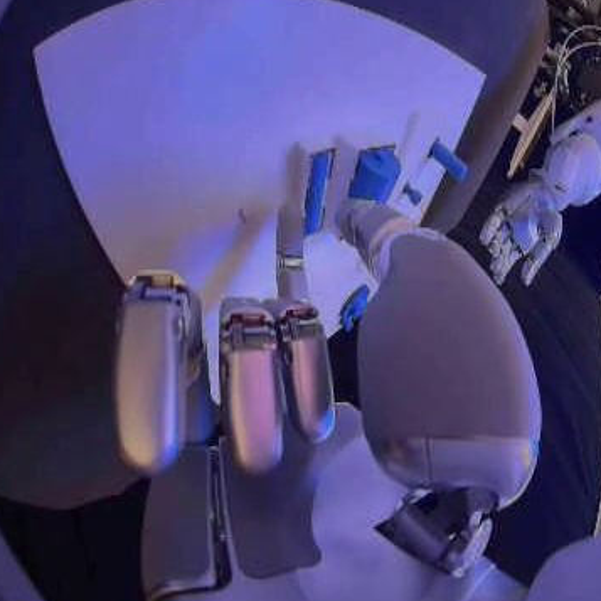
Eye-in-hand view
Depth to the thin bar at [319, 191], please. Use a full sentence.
Along the camera's viewing axis, the thin bar at [319, 191] is 14.0 centimeters out.
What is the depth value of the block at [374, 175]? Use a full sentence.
From the lens, the block at [374, 175] is about 13.3 centimeters away.
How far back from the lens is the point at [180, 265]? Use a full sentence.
The depth of the point at [180, 265] is 12.8 centimeters.
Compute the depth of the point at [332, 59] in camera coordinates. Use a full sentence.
The camera sees the point at [332, 59] at a depth of 9.6 centimeters.
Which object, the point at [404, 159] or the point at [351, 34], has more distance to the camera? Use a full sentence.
From the camera's viewpoint, the farther of the point at [404, 159] and the point at [351, 34] is the point at [404, 159].
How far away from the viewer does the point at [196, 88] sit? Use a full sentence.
From the lens, the point at [196, 88] is about 7.6 centimeters away.
